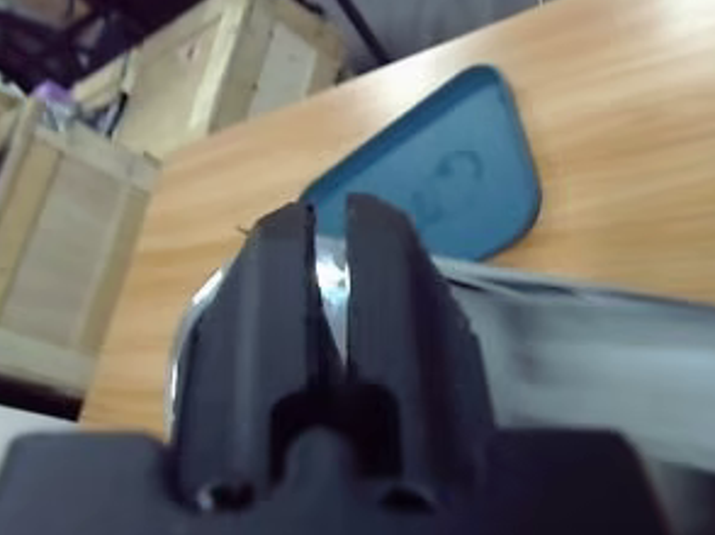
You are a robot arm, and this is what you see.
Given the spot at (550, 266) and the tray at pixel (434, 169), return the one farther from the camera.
The tray at pixel (434, 169).

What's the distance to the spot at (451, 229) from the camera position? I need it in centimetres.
53.4cm.

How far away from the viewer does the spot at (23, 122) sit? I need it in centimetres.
101.9cm.

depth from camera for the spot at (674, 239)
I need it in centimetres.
41.3cm.

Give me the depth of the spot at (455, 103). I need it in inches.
22.8in.

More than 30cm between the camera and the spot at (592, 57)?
Yes.

